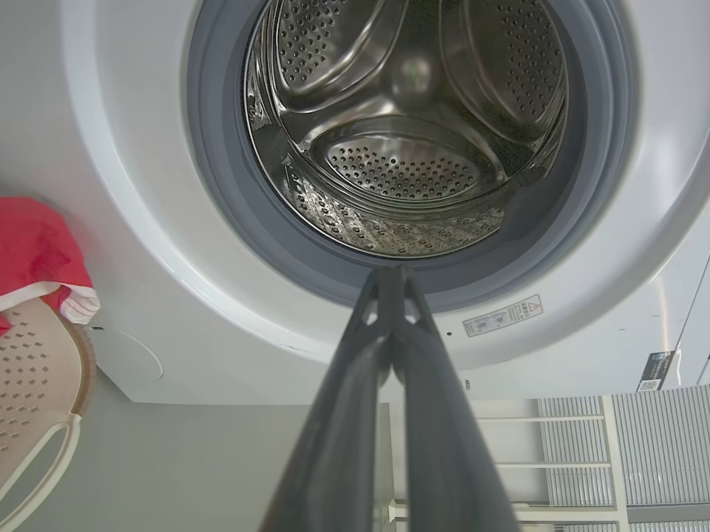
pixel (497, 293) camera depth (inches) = 13.8
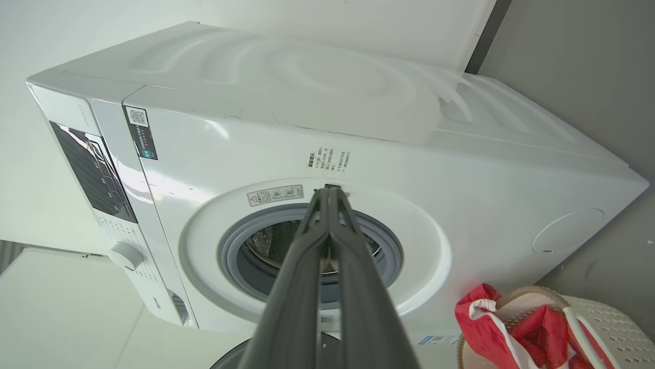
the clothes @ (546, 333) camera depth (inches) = 16.1
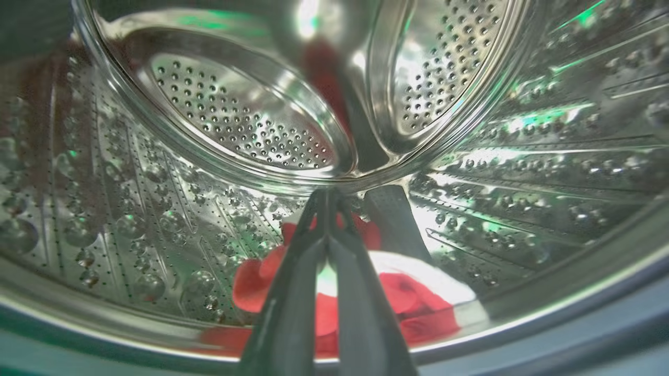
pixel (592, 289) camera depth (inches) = 5.5
